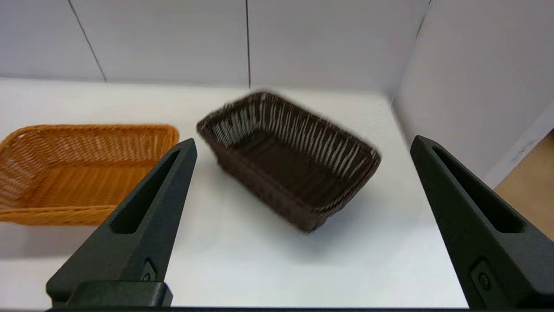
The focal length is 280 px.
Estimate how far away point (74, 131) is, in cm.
50.2
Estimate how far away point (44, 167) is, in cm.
52.3
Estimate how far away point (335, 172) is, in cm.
53.9
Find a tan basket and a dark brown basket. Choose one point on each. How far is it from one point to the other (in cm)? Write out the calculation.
Tan basket: pixel (74, 166), depth ≈ 53.7 cm
Dark brown basket: pixel (301, 163), depth ≈ 56.0 cm
Offset in the image plane ≈ 44.1 cm
Depth offset = 56.0 - 53.7 = 2.3 cm
Distance = √(offset in the image plane² + depth offset²) = √(44.1² + 2.3²) = 44.2 cm
